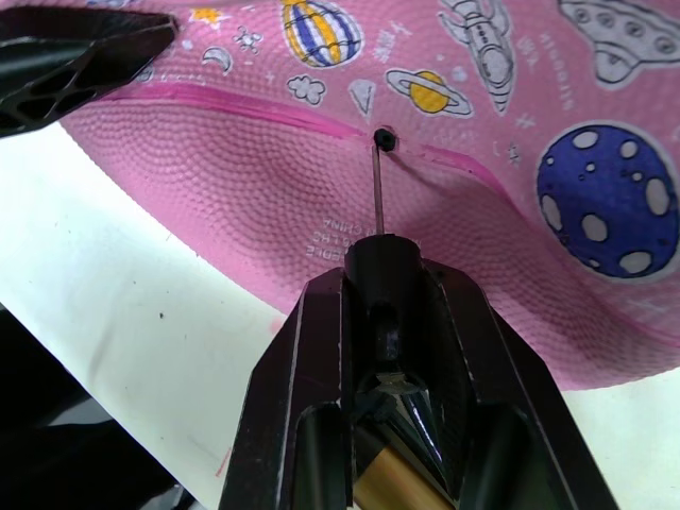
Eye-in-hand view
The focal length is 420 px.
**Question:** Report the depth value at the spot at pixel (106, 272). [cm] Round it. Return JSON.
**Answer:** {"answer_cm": 27}

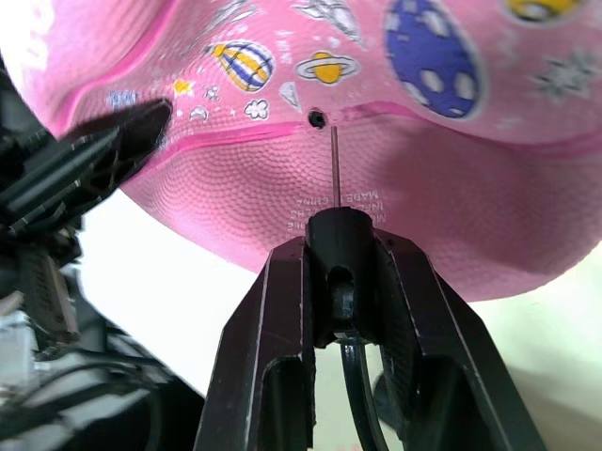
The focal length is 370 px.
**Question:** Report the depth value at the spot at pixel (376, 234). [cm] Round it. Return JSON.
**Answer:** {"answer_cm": 10}

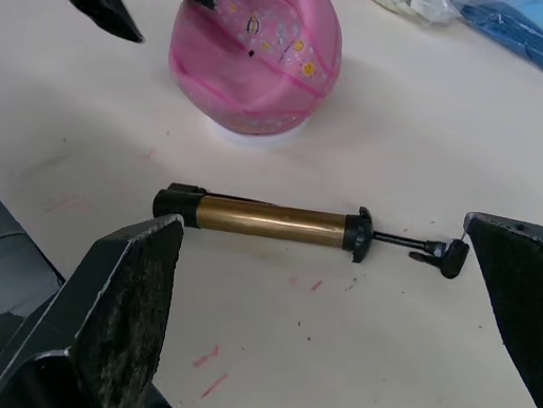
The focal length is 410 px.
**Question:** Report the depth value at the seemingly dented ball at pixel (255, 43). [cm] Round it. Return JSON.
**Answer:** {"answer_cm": 39}

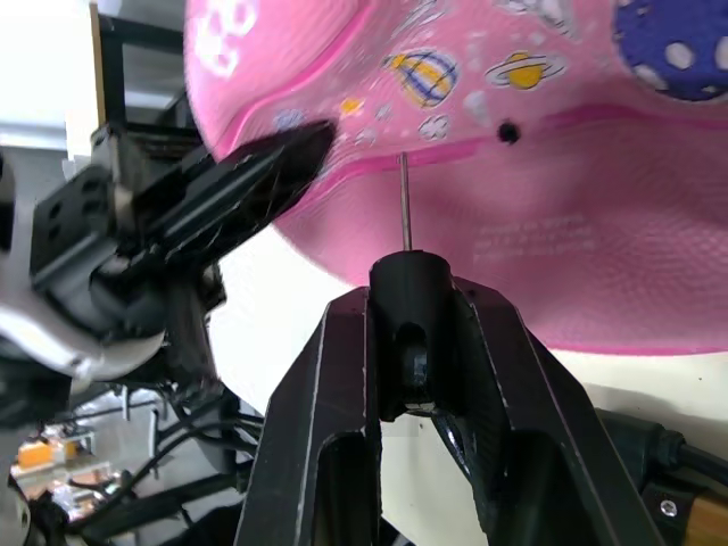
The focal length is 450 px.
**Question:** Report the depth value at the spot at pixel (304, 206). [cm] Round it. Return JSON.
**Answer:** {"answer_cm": 16}

